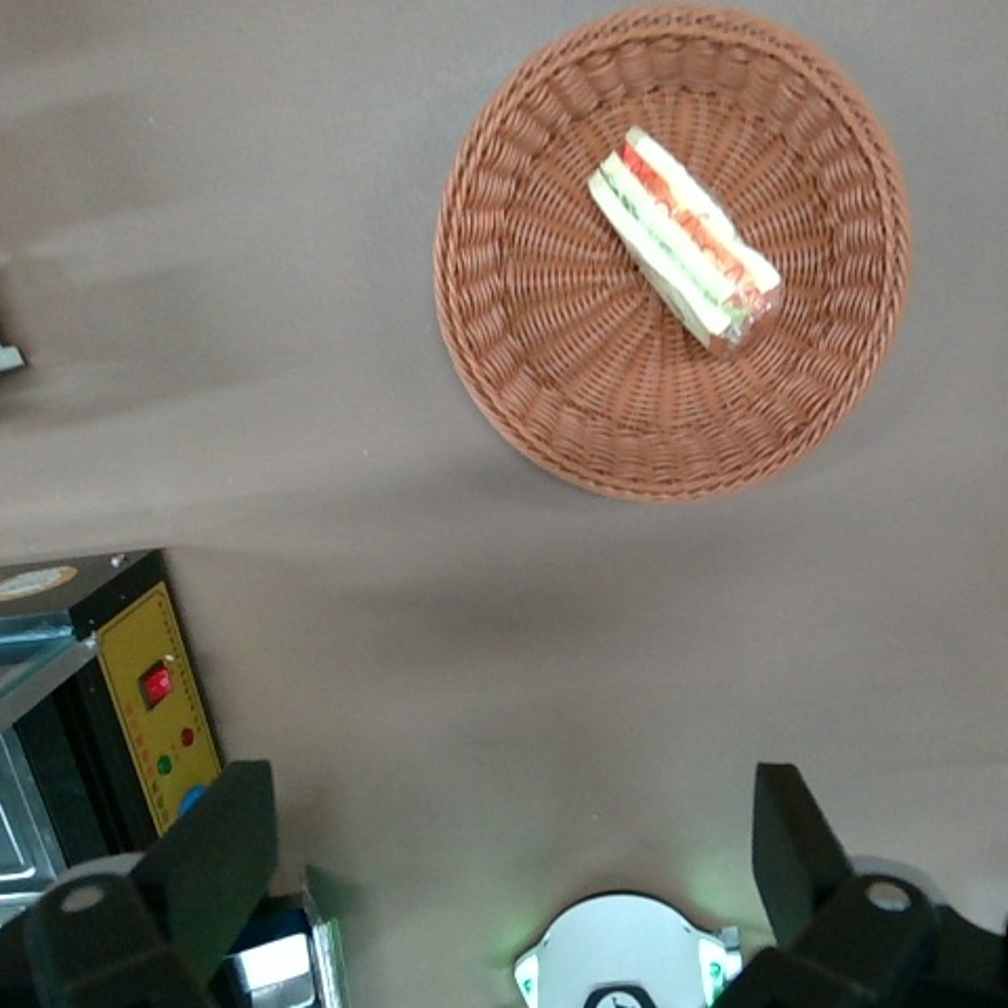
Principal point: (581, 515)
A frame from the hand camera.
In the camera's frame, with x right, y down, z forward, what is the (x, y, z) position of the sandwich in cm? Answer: (5.7, -15.7, 45.9)
